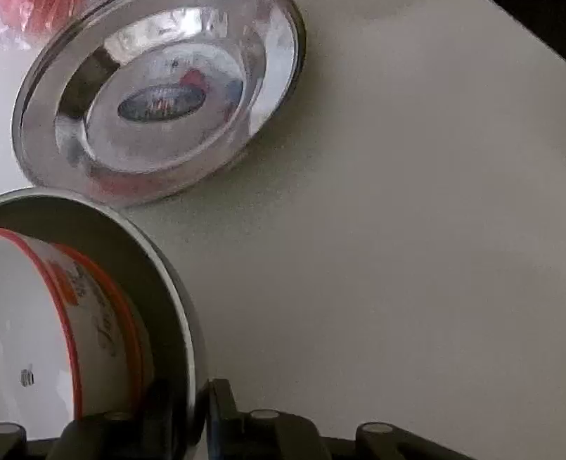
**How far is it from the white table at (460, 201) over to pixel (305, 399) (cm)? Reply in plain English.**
Between the white table at (460, 201) and pixel (305, 399), the distance is 10.7 centimetres.

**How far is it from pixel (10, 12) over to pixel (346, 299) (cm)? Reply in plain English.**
Between pixel (10, 12) and pixel (346, 299), the distance is 28.7 centimetres.

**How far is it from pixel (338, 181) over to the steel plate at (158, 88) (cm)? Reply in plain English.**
Between pixel (338, 181) and the steel plate at (158, 88), the distance is 11.5 centimetres.

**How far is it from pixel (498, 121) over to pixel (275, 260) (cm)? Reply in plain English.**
Between pixel (498, 121) and pixel (275, 260), the distance is 12.6 centimetres.

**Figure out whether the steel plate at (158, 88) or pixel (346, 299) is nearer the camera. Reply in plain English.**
Of pixel (346, 299) and the steel plate at (158, 88), nearest the camera position is pixel (346, 299).

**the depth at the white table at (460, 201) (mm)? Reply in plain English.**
Relative to the camera, the white table at (460, 201) sits at a depth of 220 millimetres.

